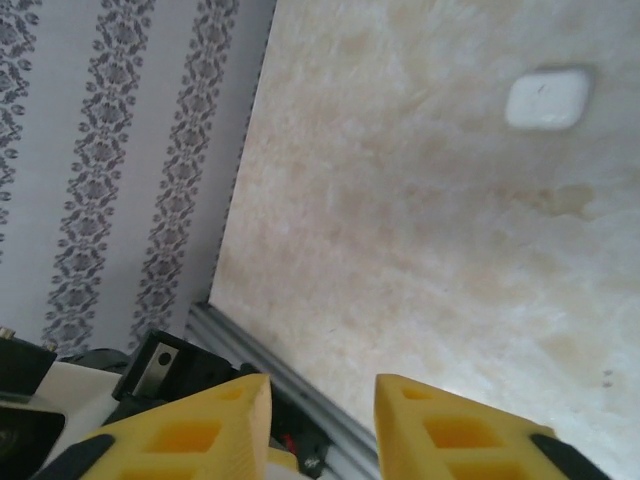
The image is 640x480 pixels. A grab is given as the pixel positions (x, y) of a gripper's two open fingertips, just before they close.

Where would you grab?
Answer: [[538, 143], [559, 64]]

